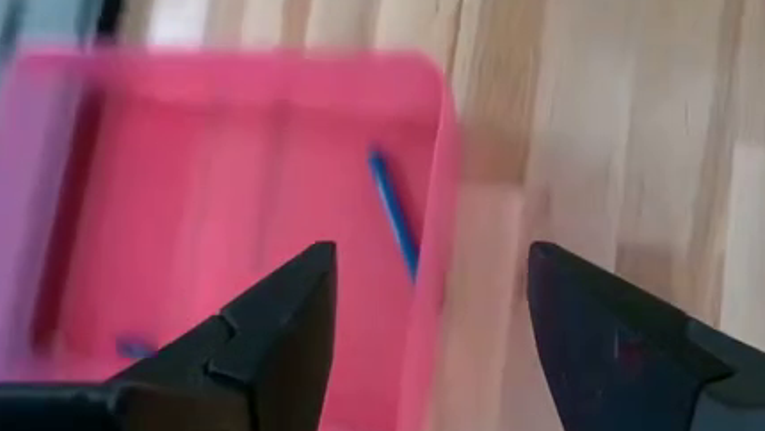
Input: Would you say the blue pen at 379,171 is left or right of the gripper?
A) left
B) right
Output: A)
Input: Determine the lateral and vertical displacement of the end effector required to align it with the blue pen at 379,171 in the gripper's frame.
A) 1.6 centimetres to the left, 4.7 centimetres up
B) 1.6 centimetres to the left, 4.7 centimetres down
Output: B)
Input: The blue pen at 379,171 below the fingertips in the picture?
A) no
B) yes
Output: A)
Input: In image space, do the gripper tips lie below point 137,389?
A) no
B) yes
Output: A)
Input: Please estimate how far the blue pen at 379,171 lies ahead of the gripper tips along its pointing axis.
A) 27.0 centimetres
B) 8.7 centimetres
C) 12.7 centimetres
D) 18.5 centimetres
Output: D)
